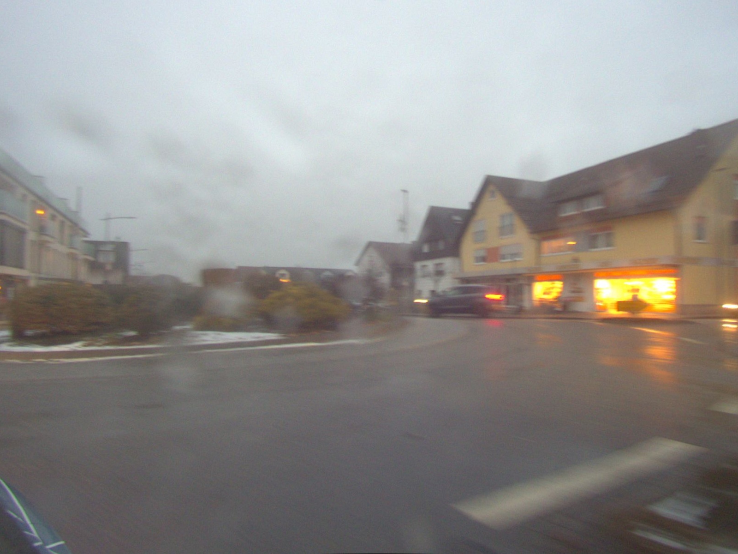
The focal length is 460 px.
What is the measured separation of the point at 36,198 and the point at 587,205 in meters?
42.6

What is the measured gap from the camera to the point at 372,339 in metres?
11.6

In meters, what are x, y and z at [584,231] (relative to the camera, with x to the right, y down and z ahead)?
(15.34, -3.17, 32.32)

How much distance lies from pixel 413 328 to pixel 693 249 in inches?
830

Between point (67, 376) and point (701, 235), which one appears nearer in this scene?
point (67, 376)

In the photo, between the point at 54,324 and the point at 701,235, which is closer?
the point at 54,324

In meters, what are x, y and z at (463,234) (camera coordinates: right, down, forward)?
(9.69, -4.24, 46.64)

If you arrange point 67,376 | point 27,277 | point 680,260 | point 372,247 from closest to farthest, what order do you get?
point 67,376 < point 680,260 < point 27,277 < point 372,247

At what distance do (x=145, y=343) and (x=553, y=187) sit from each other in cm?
3937

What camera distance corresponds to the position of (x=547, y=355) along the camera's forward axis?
30.5ft

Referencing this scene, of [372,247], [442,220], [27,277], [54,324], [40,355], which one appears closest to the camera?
[40,355]

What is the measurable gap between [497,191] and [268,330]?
3485 centimetres

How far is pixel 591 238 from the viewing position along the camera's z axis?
105ft

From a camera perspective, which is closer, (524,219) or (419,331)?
(419,331)

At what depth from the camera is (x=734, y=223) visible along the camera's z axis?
26719 mm

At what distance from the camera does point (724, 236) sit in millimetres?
27030

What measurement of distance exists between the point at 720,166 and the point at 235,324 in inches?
1187

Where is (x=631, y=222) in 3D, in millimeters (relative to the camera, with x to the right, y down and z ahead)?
(16726, -3385, 28724)

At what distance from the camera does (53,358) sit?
970cm

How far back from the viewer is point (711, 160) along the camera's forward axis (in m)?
26.6

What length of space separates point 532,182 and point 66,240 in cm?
4759

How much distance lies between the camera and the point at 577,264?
31436mm

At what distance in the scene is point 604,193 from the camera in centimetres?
3134
